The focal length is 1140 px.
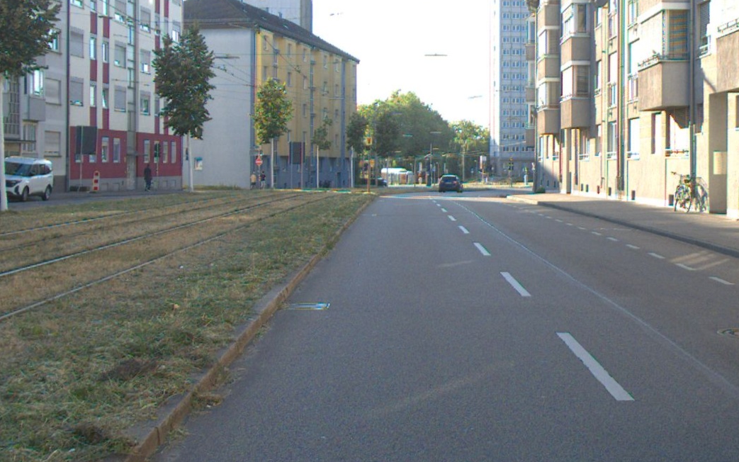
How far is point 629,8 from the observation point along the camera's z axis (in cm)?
4228

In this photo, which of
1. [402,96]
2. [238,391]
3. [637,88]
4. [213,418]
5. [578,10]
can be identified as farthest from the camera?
[402,96]

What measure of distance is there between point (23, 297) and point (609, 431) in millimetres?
8074

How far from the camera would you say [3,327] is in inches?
407

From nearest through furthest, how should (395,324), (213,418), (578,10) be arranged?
(213,418), (395,324), (578,10)

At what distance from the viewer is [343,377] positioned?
27.3 ft

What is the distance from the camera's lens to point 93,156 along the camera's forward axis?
71.6 metres

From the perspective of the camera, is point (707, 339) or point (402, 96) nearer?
point (707, 339)

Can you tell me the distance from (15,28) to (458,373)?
25.6 m

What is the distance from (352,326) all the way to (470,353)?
2.02 m

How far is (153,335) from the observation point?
348 inches

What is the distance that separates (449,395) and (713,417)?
1.75 meters

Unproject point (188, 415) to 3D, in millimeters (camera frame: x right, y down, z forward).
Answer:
(-1070, 1047, 7003)

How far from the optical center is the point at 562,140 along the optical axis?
6163cm

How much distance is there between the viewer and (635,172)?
41.6 metres

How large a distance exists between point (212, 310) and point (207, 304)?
43cm

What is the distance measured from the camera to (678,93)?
33.1 metres

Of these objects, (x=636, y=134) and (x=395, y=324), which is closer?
(x=395, y=324)

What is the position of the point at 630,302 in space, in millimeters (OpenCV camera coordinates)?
(2902, 757, 12616)

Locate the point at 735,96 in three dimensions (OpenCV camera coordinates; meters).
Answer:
(9.35, -3.28, 28.56)

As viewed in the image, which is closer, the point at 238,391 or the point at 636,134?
the point at 238,391

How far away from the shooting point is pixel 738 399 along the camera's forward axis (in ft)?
24.3

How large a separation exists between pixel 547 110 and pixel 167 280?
50018mm
